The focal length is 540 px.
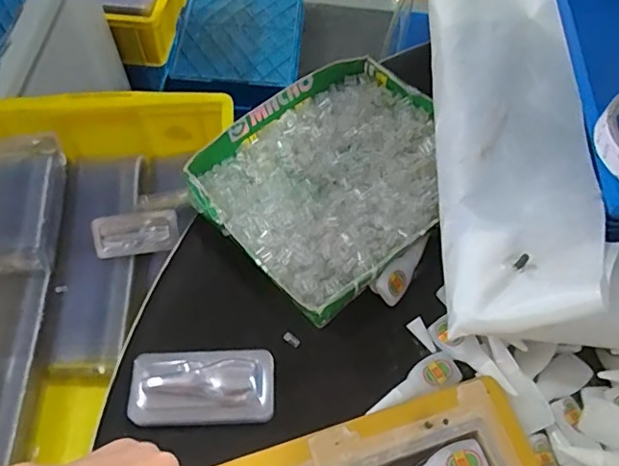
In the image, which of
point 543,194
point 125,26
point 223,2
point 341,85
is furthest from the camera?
point 223,2

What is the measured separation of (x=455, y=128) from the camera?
1.629 feet

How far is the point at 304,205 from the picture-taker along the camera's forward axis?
52.9cm

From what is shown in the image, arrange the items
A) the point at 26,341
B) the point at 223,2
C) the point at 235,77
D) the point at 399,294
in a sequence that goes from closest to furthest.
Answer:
the point at 399,294
the point at 26,341
the point at 235,77
the point at 223,2

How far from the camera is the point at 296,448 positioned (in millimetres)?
395

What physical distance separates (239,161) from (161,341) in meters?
0.200

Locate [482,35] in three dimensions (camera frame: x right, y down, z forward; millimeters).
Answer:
(171, -196, 537)

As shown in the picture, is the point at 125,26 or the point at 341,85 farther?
the point at 125,26

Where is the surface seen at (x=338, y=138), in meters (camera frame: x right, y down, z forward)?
(0.031, -0.100, 0.571)

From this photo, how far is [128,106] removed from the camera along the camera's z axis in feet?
2.646

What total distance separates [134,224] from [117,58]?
83.3cm

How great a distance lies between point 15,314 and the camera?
0.753 metres

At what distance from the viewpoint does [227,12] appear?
1750 mm

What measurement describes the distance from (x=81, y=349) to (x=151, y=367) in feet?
1.103

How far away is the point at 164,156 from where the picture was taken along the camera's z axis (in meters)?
0.876

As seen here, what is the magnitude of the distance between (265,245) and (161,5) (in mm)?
1083

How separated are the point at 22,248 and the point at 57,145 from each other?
0.621 feet

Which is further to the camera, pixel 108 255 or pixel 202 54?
pixel 202 54

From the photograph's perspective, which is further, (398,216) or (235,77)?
(235,77)

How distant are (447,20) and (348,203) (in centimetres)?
22.2

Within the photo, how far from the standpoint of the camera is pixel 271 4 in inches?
68.95

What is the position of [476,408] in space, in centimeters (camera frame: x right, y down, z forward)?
(12.6, 13.3, 41.1)

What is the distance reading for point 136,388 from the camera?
43.7 cm
